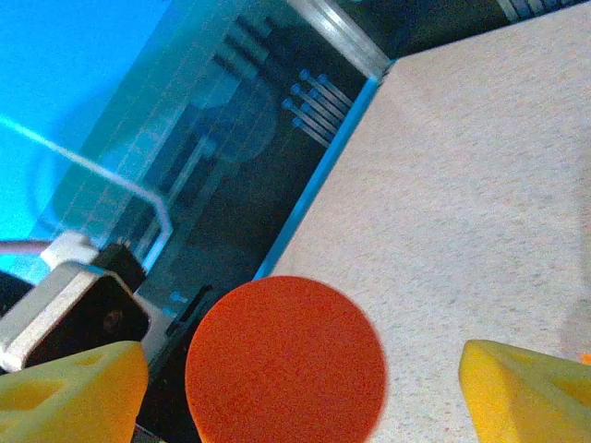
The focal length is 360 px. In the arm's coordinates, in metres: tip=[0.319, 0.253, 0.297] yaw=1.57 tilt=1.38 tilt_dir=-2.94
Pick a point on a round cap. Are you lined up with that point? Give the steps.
Round cap: at (284, 360)
Spot straight below the gripper: (302, 359)
Gap right in the image ≈ -0.001 m
Gap up in the image ≈ -0.001 m
Image right, in the arm's axes = (cos(yaw), sin(yaw)) = (cos(1.57), sin(1.57)) = (0.001, 1.000)
Image up, in the arm's axes = (-sin(yaw), cos(yaw)) = (-1.000, 0.001)
Move = gap right × image right + gap up × image up = -0.001 × (0.001, 1.000) + (-0.001) × (-1.000, 0.001) = (0.001, -0.001) m
New position = tip + move = (0.319, 0.253) + (0.001, -0.001) = (0.320, 0.252) m
Distance to move = √(0.001² + (-0.001)²) = 0.001 m
Lined up (within 0.02 m)? 0.001 < 0.02, so yes
